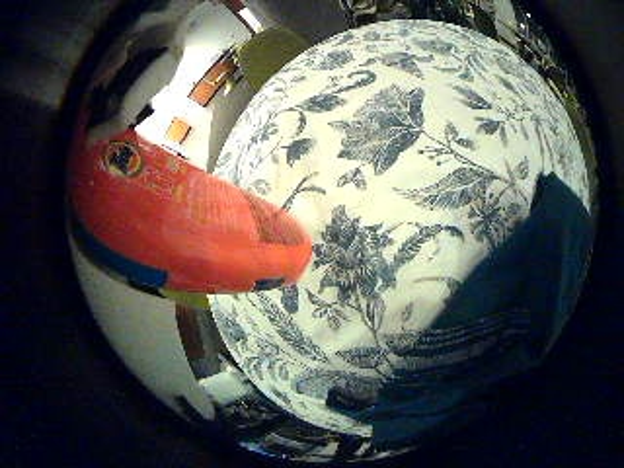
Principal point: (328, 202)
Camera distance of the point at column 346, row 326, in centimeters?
Somewhere near 9.9 cm.
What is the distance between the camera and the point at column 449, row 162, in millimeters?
Approximately 105 mm.
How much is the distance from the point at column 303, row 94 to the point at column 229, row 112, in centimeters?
Roughly 290.3 cm.
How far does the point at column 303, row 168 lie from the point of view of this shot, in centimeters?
Depth: 15.5 cm.
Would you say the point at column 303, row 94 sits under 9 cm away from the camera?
no
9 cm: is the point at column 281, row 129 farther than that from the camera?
yes
